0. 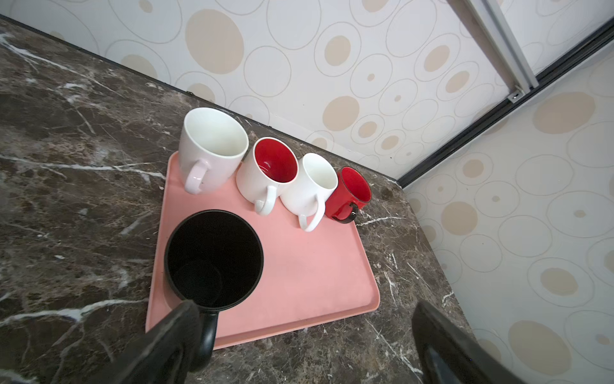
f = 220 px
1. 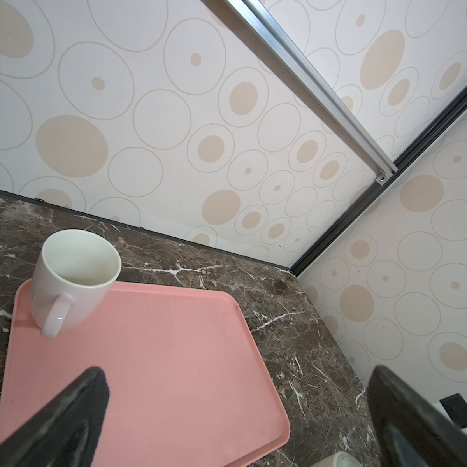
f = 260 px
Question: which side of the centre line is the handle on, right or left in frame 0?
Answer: Left

